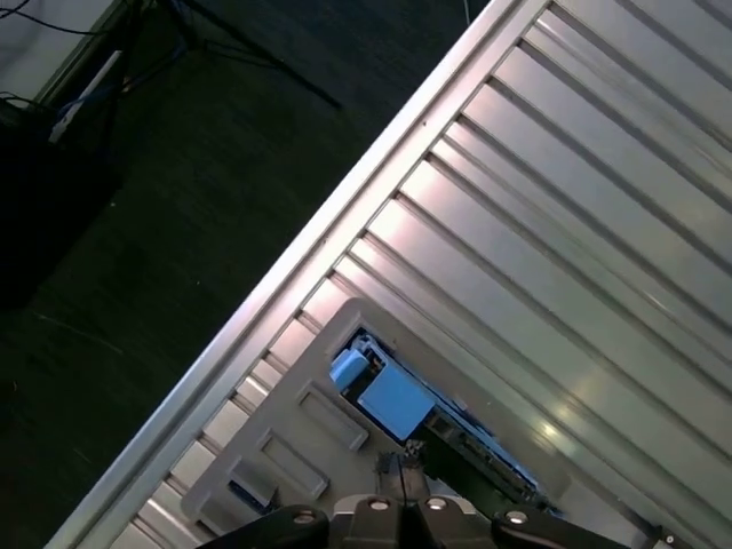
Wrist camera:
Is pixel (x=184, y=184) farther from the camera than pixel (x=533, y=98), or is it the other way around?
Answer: Pixel (x=184, y=184) is deeper.
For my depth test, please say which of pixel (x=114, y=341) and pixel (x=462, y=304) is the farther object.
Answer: Pixel (x=114, y=341) lies farther out.
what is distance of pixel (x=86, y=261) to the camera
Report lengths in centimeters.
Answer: Roughly 113.0cm from the viewpoint.
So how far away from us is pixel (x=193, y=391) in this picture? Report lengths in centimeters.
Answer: Close to 34.1cm.
